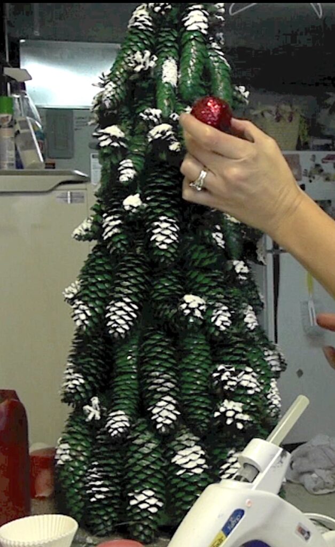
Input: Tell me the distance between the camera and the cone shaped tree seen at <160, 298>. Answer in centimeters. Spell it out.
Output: One hundred seventeen centimetres
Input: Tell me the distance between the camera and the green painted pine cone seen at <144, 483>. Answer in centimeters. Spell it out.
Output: One hundred sixteen centimetres
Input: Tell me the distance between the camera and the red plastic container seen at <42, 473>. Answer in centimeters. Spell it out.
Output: One hundred thirty-one centimetres
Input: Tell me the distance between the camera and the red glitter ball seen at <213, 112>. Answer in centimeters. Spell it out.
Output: One hundred six centimetres
